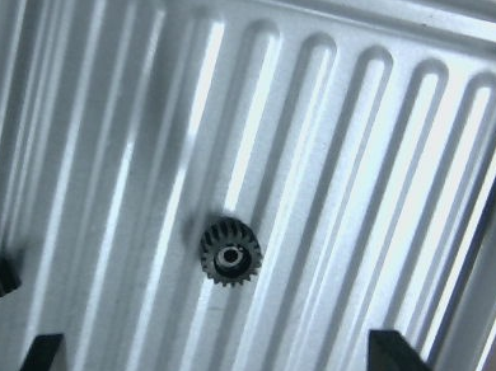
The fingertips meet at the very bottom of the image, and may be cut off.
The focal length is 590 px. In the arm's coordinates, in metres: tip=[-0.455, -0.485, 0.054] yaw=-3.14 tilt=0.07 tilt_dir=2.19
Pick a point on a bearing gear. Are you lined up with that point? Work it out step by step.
Bearing gear: pixel (232, 252)
Going straight down, the gripper lands at: (195, 268)
Error right in the picture: about 0.012 m
Error up in the picture: about 0.009 m
Picture right, in the arm's axes = (cos(yaw), sin(yaw)) = (cos(-3.14), sin(-3.14)) = (-1.000, -0.002)
Picture up, in the arm's axes = (-sin(yaw), cos(yaw)) = (0.002, -1.000)
Move = error right * picture right + error up * picture up = 0.012 * (-1.000, -0.002) + 0.009 * (0.002, -1.000) = (-0.012, -0.009) m
Goal = tip + move = (-0.455, -0.485) + (-0.012, -0.009) = (-0.467, -0.494) m
Distance to move = sqrt((-0.012)^2 + (-0.009)^2) = 0.015 m
Lined up (within 0.02 m)? 0.015 < 0.02, so yes
